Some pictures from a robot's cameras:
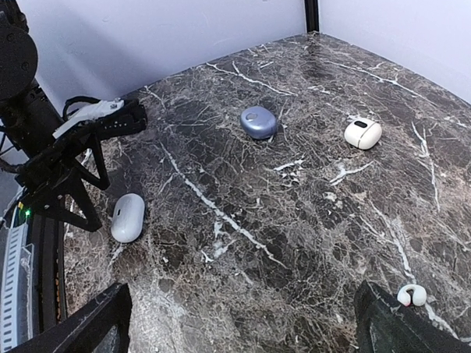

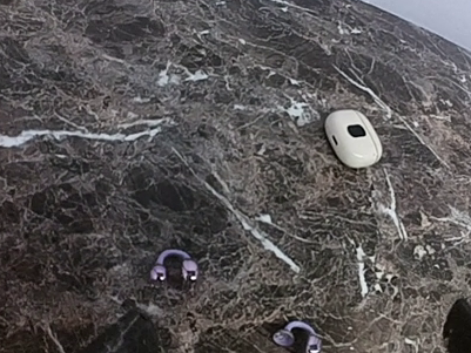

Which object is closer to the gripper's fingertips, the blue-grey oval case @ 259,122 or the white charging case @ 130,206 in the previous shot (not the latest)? the white charging case
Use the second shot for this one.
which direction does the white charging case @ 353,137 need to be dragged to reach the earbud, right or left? left
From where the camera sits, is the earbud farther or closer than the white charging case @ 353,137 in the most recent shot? closer
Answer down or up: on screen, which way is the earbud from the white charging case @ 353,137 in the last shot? down
